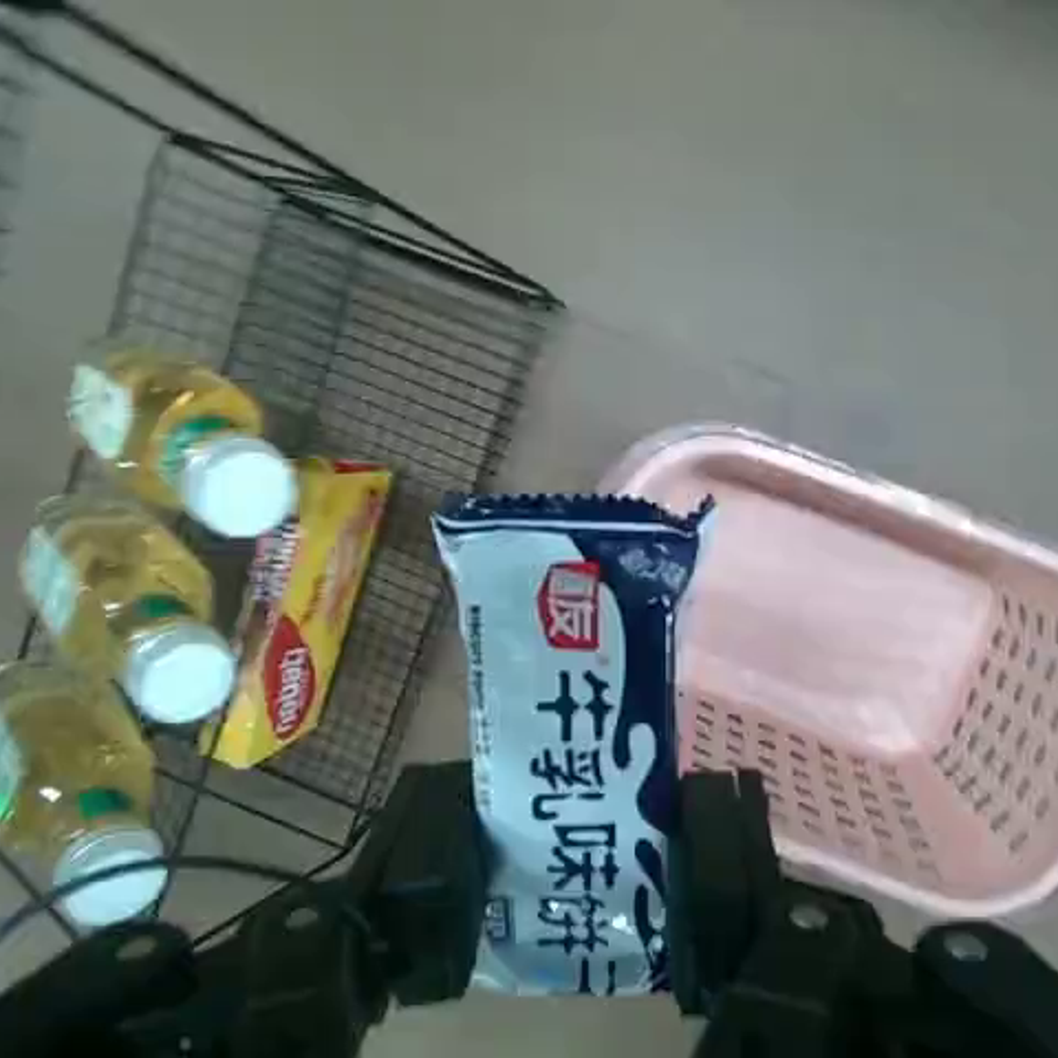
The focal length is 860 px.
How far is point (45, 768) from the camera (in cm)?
39.8
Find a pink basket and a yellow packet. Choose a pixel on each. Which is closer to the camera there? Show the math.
Pink basket: pixel (940, 684), depth ≈ 58.9 cm
Yellow packet: pixel (309, 563), depth ≈ 52.9 cm
Comparison: 52.9 < 58.9
Closer to the camera: yellow packet
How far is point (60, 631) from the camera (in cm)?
38.8
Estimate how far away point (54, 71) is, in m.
0.570
